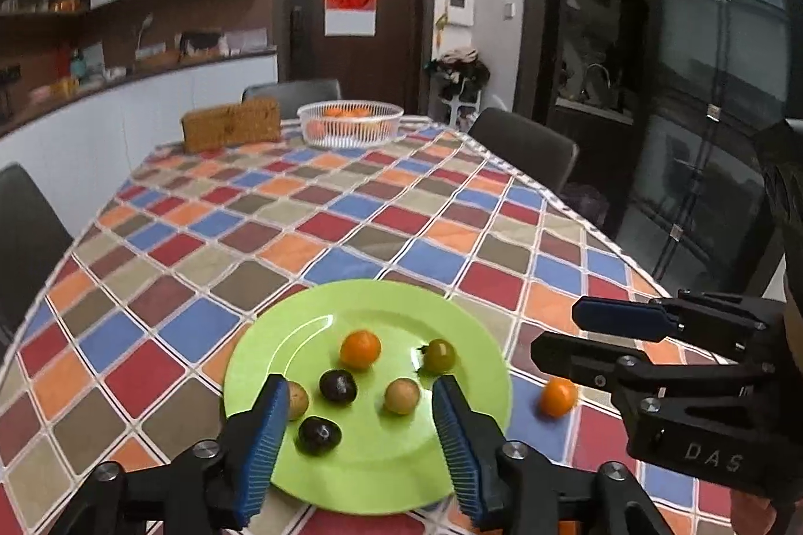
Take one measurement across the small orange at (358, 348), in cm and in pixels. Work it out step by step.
Actual size ≈ 3.0 cm
Edges: (343, 341), (377, 358)
Size in pixels = √((377 − 343)² + (358 − 341)²) = 38 px
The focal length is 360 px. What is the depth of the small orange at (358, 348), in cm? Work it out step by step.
Depth = focal length × actual size ÷ size in pixels = 360 × 3.0 ÷ 38 = 28.4 cm
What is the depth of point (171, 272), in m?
0.39
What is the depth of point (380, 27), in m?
1.85
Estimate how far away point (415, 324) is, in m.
0.32
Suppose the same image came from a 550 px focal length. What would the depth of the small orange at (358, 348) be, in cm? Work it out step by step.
Depth = focal length × actual size ÷ size in pixels = 550 × 3.0 ÷ 38 = 43.4 cm
